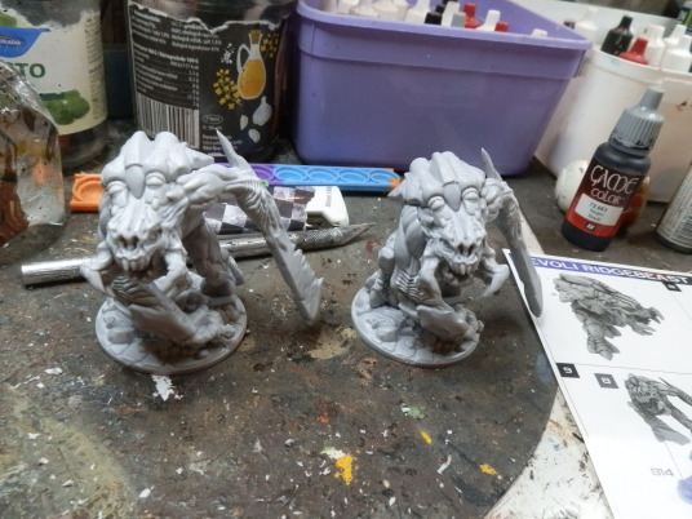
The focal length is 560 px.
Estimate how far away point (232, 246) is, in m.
0.220
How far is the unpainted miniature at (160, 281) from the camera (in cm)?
17.0
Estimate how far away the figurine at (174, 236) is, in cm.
17.0
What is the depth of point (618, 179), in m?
0.247
